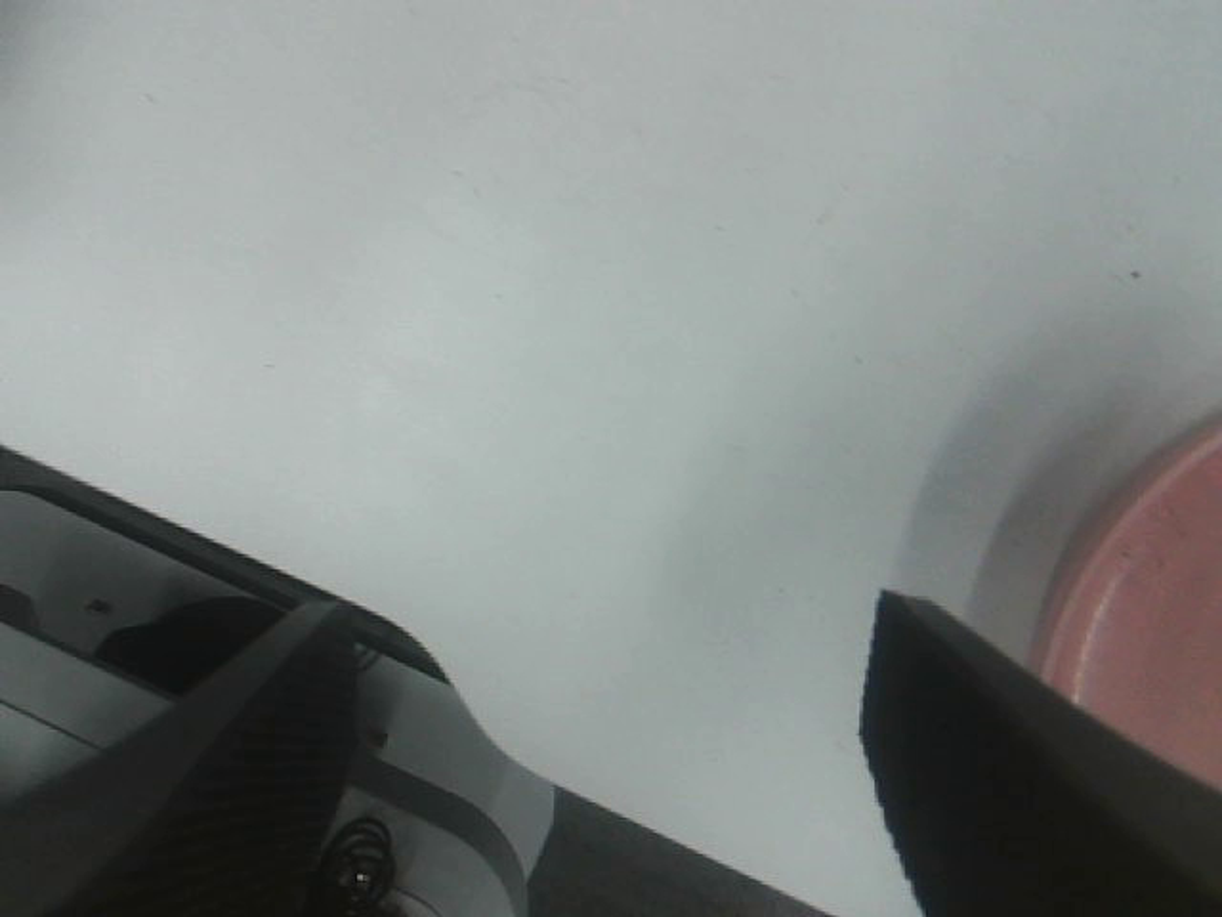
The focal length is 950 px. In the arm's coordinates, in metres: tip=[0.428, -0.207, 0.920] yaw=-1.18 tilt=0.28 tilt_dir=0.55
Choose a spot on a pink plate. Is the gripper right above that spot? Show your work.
Pink plate: pixel (1146, 593)
Where the gripper would land: (621, 474)
Error right in the picture ≈ 0.149 m
Error up in the picture ≈ -0.030 m
Picture right, in the arm's axes = (cos(yaw), sin(yaw)) = (cos(-1.18), sin(-1.18)) = (0.381, -0.925)
Picture up, in the arm's axes = (-sin(yaw), cos(yaw)) = (0.925, 0.381)
Move = error right × picture right + error up × picture up = 0.149 × (0.381, -0.925) + (-0.030) × (0.925, 0.381) = (0.029, -0.149) m
Goal = tip + move = (0.428, -0.207) + (0.029, -0.149) = (0.457, -0.356) m
Length of the move = √(0.029² + (-0.149)²) = 0.152 m
Lined up (within 0.02 m)? 0.152 ≥ 0.02, so no
